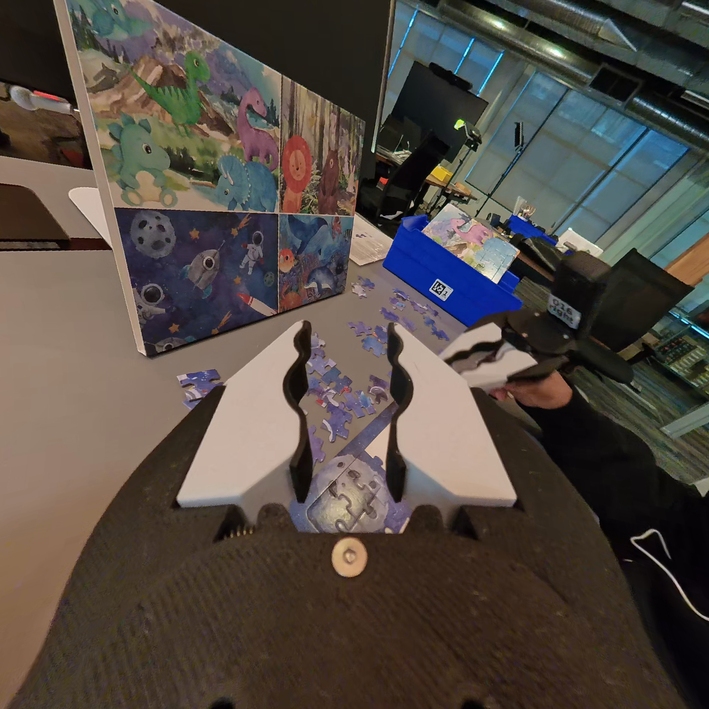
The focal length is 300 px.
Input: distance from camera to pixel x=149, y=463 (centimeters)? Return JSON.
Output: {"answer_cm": 6.9}
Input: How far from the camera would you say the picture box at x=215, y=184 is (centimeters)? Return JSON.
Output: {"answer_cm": 23.8}
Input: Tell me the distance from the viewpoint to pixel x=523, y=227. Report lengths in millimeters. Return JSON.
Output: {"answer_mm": 2246}
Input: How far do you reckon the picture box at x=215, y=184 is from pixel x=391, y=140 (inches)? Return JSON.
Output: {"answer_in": 180.6}
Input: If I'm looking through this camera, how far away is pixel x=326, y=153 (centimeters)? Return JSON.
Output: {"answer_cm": 33.5}
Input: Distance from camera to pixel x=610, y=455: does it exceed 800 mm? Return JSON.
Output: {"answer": false}
